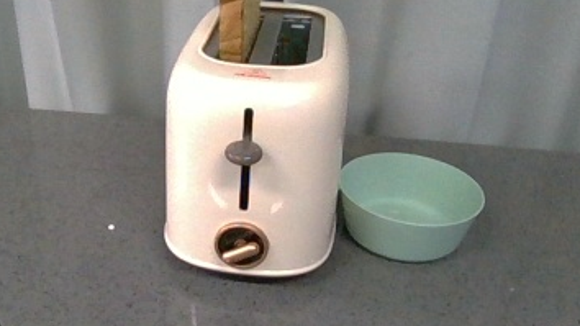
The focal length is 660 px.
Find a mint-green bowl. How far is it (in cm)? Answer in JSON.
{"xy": [410, 205], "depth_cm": 59.8}
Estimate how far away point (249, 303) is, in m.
0.487
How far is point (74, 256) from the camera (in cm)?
53.5
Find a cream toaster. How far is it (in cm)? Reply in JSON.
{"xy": [254, 128], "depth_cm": 42.8}
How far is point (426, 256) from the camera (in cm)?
52.2
